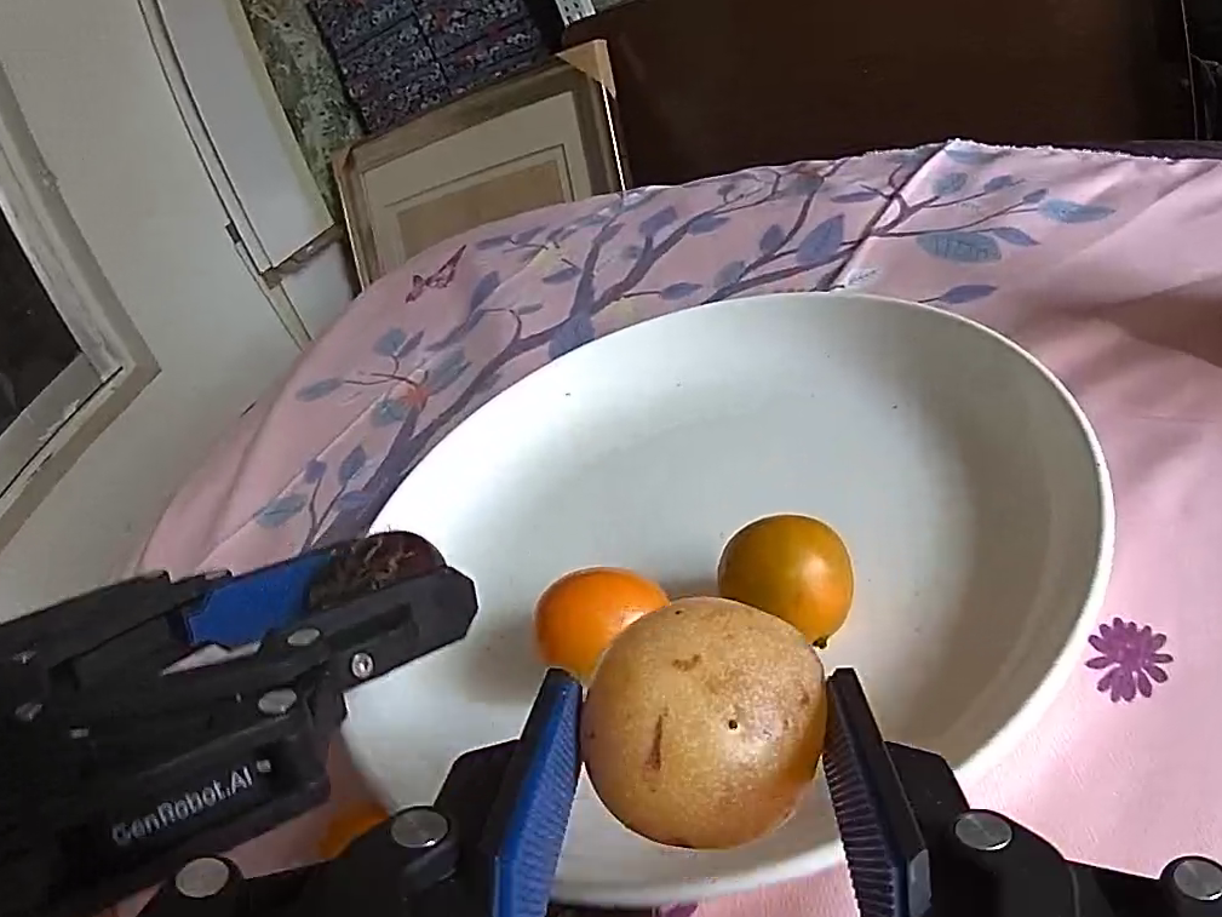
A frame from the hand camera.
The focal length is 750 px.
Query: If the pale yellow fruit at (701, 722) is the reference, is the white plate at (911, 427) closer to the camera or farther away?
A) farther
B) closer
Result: A)
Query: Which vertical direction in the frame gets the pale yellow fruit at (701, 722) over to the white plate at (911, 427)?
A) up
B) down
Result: A)
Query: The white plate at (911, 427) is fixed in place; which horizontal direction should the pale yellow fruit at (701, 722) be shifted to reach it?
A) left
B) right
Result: B)
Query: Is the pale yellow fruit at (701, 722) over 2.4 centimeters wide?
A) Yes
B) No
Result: A)
